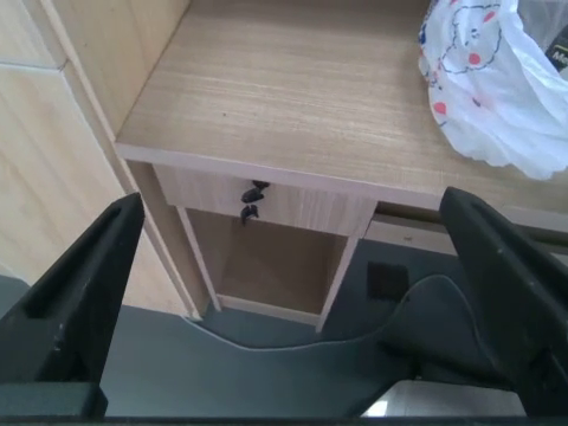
1. Give the depth of the bag at <515, 94> relative to the camera. Round it. Say it as you would aloud.
thirty-eight centimetres
2. how far away is point <388, 180> from the camera in this shot
Round it. Say it as you would aloud.
forty-three centimetres
3. Is the black lock at <251, 198> more than 63 centimetres from where the picture was taken? (Y/N)
N
